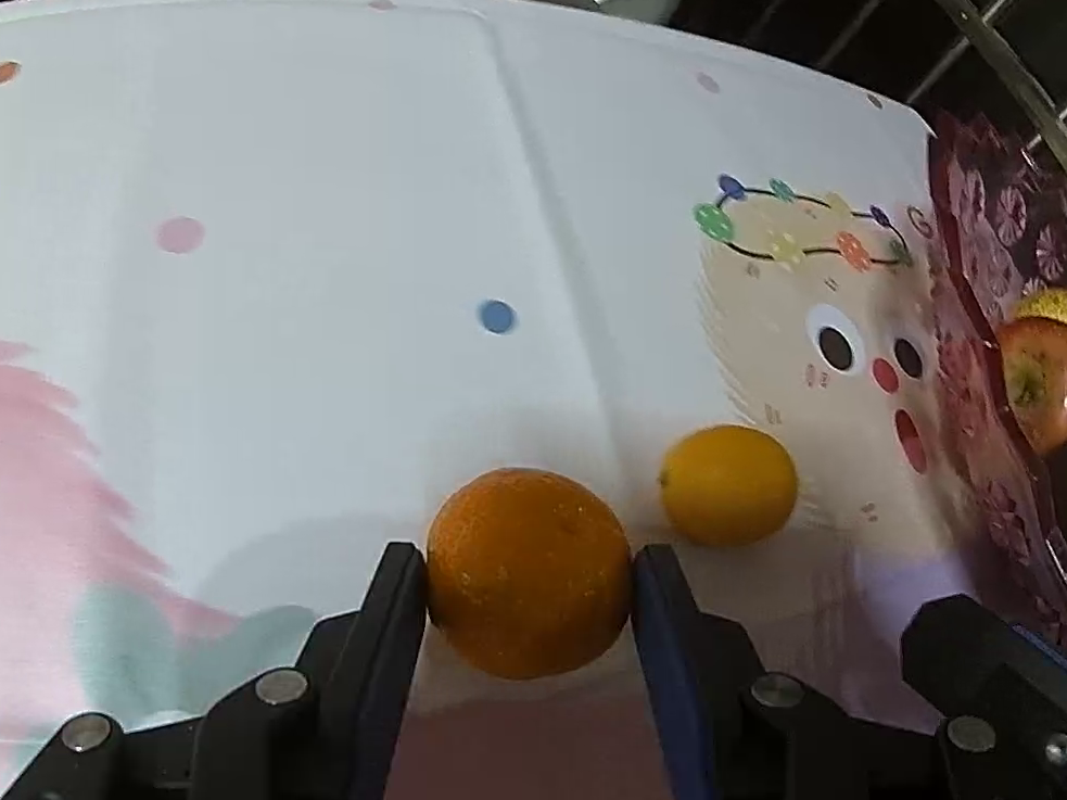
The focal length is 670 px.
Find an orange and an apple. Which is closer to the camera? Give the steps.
Orange: at (524, 553), depth ~ 11.0 cm
Apple: at (1055, 371), depth ~ 17.3 cm
Comparison: 11.0 < 17.3
Closer to the camera: orange
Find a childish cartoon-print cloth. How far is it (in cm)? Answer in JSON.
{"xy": [73, 338], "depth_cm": 13.9}
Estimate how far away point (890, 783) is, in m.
0.063
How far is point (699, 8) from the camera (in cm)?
76.2
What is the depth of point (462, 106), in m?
0.214
